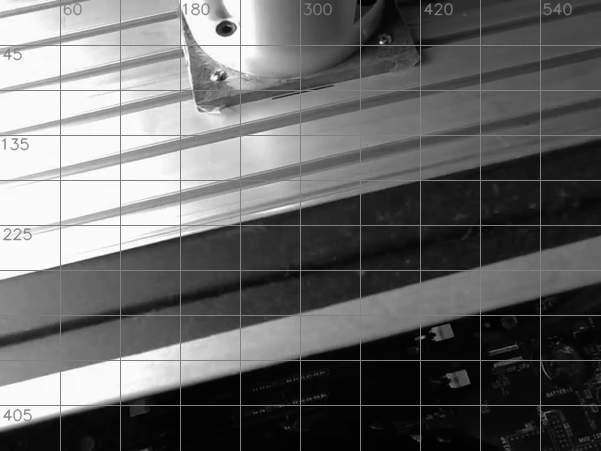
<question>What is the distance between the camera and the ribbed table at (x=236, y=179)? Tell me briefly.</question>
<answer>Estimated at 24.3 cm.</answer>
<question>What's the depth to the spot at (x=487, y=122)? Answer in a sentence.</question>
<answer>The depth is 24.9 cm.</answer>
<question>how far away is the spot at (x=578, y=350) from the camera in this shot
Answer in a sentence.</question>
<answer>The depth is 17.7 cm.</answer>
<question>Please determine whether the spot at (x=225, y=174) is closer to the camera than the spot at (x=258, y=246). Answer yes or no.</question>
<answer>no</answer>
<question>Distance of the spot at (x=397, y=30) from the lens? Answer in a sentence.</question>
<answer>I'd estimate 26.3 cm.</answer>
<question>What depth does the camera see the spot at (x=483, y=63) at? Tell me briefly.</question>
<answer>Looks like 26.3 cm.</answer>
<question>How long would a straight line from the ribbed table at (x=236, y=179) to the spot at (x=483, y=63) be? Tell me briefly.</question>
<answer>Approximately 19.4 cm.</answer>
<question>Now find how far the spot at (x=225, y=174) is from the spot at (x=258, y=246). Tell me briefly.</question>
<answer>roughly 20.6 cm</answer>
